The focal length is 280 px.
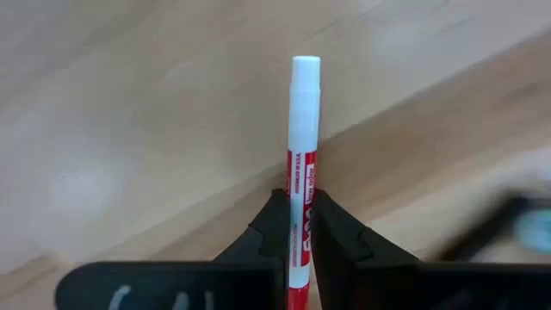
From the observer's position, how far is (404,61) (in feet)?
0.314

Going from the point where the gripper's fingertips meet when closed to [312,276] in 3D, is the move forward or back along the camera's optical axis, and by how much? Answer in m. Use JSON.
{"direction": "forward", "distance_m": 0.020}

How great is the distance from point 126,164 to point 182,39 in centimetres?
5.1

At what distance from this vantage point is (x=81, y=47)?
0.089 m

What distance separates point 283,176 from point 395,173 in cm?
4.5

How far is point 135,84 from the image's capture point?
0.094 m

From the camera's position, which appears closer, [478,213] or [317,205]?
[317,205]

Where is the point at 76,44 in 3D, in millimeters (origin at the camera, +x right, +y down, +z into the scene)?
(-64, -36, 88)

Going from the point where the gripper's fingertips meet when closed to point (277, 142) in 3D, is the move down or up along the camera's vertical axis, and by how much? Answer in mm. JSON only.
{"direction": "up", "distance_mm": 25}

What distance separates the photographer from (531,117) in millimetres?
106

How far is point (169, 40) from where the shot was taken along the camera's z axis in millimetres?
89

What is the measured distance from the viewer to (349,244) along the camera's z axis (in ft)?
0.217

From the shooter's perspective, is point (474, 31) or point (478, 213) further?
point (478, 213)

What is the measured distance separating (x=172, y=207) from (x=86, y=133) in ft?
0.136

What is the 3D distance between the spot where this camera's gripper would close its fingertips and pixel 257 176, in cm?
2.1

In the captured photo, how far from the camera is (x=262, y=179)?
111 millimetres

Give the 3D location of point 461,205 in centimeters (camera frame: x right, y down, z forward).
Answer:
(8.1, 2.1, 12.1)

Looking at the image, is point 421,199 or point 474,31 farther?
point 421,199

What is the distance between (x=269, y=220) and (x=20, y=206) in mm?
105

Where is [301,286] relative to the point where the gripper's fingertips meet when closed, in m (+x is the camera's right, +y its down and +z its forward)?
(0.000, 0.032, 0.001)

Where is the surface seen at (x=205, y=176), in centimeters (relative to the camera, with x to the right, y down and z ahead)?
(-2.8, 0.8, 10.9)

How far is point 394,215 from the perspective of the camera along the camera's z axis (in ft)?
0.397

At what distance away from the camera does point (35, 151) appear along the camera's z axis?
10.1 cm

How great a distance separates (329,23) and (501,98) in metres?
0.071
